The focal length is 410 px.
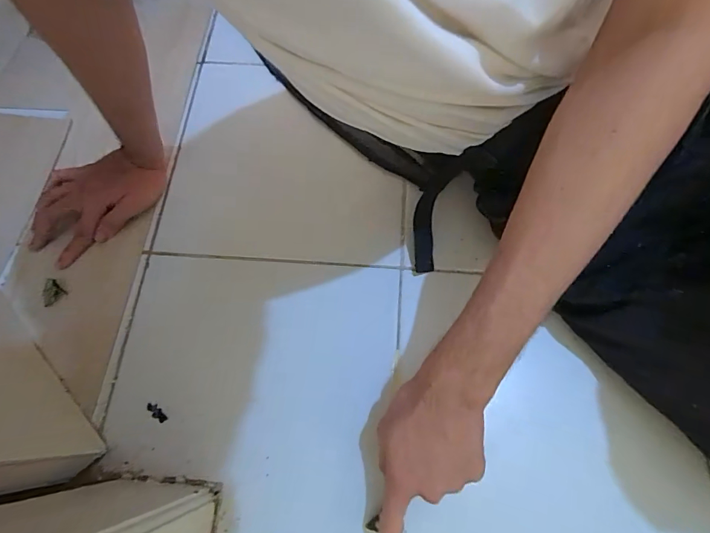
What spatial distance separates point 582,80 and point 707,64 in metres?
0.059

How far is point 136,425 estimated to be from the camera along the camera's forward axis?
416 millimetres

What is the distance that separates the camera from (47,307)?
0.456 metres

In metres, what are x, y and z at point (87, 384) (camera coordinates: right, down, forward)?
(-0.280, 0.124, 0.431)

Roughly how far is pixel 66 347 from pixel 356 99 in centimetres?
40.6

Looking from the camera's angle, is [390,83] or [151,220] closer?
[390,83]

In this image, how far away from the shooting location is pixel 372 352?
43.9cm

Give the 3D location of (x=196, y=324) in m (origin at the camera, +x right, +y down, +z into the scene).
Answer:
(-0.176, 0.064, 0.457)

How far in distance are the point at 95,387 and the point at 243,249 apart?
0.254 meters

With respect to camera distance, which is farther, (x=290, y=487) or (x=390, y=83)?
(x=290, y=487)

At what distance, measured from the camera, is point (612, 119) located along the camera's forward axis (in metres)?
0.230

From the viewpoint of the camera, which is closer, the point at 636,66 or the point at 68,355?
the point at 636,66

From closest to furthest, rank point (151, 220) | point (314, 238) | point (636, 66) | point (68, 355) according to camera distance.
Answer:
1. point (636, 66)
2. point (68, 355)
3. point (151, 220)
4. point (314, 238)

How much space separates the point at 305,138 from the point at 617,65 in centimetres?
47.8

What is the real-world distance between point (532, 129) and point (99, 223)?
0.468 metres

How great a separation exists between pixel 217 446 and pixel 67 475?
12.7 centimetres

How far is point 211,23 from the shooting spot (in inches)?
23.70

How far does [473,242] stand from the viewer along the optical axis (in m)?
0.467

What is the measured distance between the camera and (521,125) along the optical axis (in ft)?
1.088

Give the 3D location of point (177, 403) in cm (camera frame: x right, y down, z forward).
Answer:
(-18.3, 14.2, 42.6)

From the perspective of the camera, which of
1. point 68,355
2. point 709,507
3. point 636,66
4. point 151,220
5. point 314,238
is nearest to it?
point 636,66

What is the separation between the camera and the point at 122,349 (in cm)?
44.4

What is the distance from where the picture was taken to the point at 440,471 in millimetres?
319
